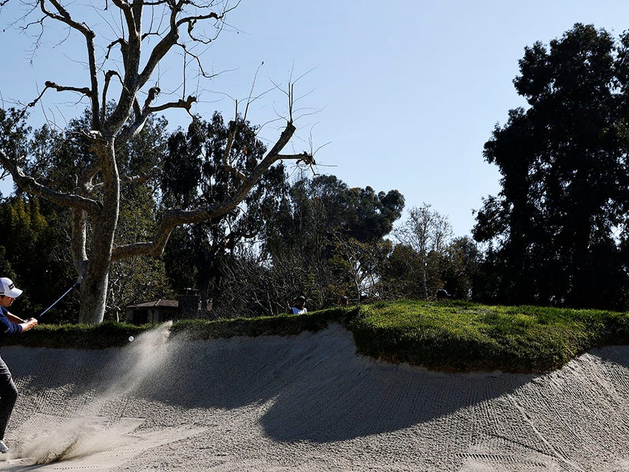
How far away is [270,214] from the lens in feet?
140

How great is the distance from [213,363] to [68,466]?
14.9 feet

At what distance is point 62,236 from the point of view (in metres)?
34.6

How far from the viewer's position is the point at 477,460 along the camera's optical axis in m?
7.66

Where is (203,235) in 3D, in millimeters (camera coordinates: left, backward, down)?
(7285, -42575, -42)

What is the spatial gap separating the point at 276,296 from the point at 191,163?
569 inches

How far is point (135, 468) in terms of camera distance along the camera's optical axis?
7498 millimetres

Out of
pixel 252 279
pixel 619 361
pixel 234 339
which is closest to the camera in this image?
pixel 619 361

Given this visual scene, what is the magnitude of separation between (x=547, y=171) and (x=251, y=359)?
21045 mm

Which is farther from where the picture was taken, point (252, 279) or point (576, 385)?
point (252, 279)

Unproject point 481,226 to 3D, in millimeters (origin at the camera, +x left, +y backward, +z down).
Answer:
(-7719, -30098, -449)

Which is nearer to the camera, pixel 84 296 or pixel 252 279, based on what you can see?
pixel 84 296

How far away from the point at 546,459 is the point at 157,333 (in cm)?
809

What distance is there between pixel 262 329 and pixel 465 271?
22.7m

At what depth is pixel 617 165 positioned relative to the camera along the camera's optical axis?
27.5 meters

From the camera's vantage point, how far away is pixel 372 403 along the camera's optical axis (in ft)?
29.8

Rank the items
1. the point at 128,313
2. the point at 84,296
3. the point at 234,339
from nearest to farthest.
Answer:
the point at 234,339 < the point at 84,296 < the point at 128,313

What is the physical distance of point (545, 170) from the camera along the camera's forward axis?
2917 centimetres

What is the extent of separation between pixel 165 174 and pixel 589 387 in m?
37.1

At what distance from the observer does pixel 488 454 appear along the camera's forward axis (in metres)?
7.79

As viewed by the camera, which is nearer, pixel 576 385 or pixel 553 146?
pixel 576 385

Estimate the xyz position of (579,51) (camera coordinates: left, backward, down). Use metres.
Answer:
(-11.97, -29.53, -8.33)

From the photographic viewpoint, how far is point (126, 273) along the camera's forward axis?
109ft
